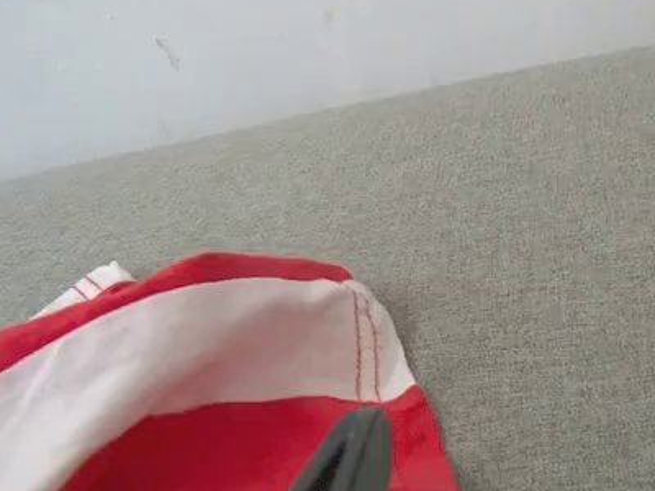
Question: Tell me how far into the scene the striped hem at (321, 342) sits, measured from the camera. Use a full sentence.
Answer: The striped hem at (321, 342) sits 0.22 m from the camera.

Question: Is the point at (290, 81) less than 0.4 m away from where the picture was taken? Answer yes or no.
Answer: no

